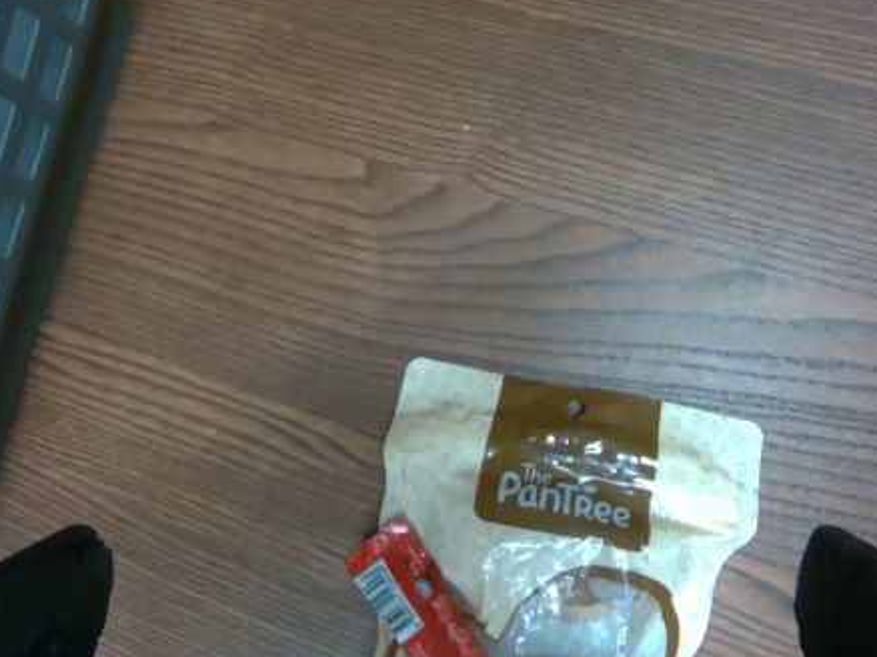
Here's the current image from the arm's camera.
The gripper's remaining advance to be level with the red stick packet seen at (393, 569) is 5.3 inches.
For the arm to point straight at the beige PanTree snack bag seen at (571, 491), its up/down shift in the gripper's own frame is 4.3 inches down.
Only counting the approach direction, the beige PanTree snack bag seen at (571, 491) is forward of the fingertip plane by 5.8 inches.
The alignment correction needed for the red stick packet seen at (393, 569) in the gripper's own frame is 0.8 inches left and 5.5 inches down.
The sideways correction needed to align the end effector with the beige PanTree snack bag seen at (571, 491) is 2.2 inches right.
